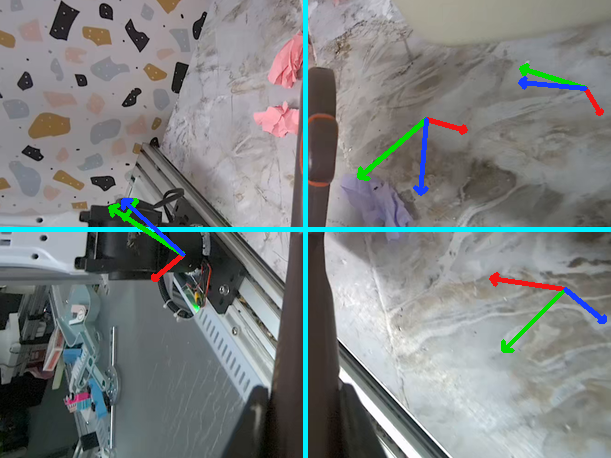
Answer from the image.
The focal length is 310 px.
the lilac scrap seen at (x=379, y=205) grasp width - 0.039 m.
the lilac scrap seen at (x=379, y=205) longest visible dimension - 0.079 m.
